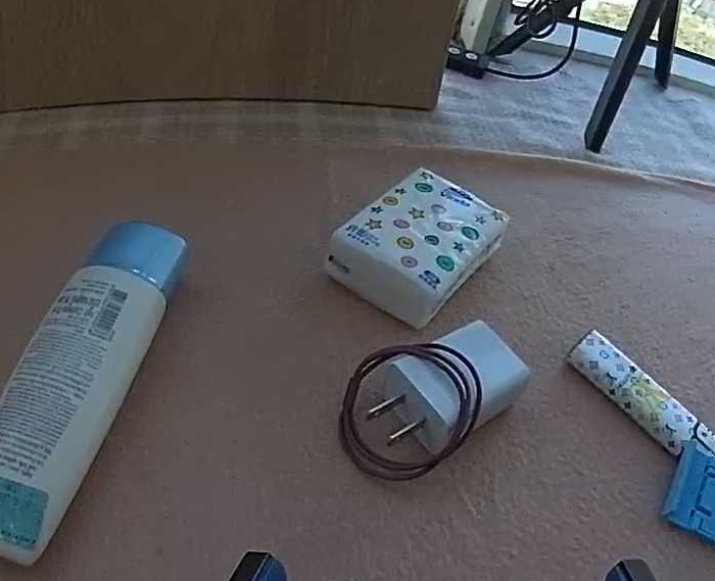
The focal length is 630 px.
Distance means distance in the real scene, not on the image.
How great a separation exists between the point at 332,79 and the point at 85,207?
0.568 ft

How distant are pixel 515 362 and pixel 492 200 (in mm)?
135

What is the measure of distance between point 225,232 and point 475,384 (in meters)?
0.15

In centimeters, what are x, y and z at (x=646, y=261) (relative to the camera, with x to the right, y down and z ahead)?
(16.3, -2.0, 33.3)

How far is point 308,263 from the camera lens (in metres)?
0.29

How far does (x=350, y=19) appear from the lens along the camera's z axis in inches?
14.34

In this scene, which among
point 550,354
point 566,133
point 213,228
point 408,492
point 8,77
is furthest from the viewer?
point 566,133

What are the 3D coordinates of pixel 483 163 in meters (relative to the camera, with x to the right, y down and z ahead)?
(0.074, -0.078, 0.369)

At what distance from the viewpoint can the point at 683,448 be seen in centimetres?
23.2

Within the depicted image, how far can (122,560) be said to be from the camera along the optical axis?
18.8 cm

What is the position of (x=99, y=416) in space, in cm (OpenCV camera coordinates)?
(-9.1, 4.0, 20.3)

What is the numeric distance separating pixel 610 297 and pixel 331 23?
9.11 inches

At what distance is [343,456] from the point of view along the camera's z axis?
0.742 feet

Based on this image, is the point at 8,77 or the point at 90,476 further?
the point at 8,77

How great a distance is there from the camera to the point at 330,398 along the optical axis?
24.3cm

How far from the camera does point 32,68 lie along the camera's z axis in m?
0.34

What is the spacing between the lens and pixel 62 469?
0.611 feet

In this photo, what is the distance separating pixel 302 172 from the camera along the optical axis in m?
0.34

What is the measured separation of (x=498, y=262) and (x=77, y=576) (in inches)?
9.37

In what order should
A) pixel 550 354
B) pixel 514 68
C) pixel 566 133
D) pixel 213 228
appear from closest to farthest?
1. pixel 550 354
2. pixel 213 228
3. pixel 566 133
4. pixel 514 68

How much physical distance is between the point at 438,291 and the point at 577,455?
8.9 cm

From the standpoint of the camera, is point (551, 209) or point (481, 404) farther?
point (551, 209)

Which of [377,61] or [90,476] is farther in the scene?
[377,61]
